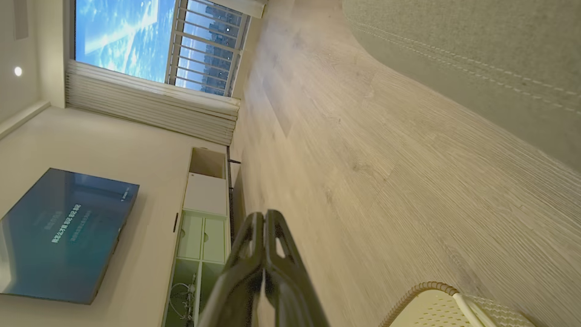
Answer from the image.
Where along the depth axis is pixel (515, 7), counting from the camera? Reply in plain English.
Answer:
Looking through the camera, pixel (515, 7) is about 8.1 in away.
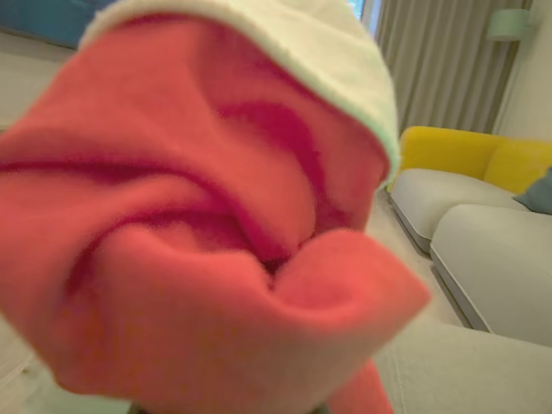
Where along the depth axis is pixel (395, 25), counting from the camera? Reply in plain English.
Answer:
Looking through the camera, pixel (395, 25) is about 135.9 in away.
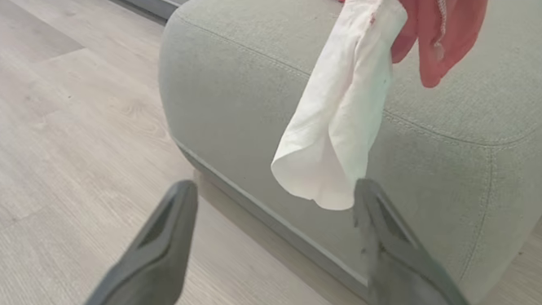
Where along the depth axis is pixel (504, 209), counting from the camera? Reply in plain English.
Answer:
Looking through the camera, pixel (504, 209) is about 14.5 in away.
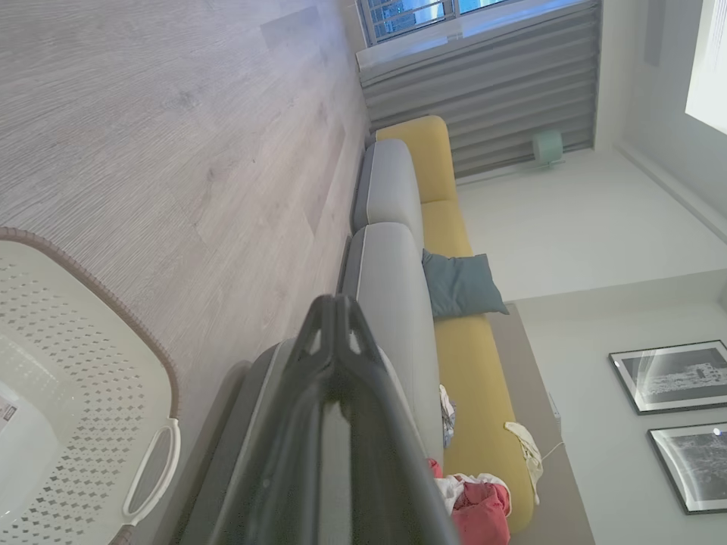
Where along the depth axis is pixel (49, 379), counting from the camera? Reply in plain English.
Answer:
Looking through the camera, pixel (49, 379) is about 16.7 in away.
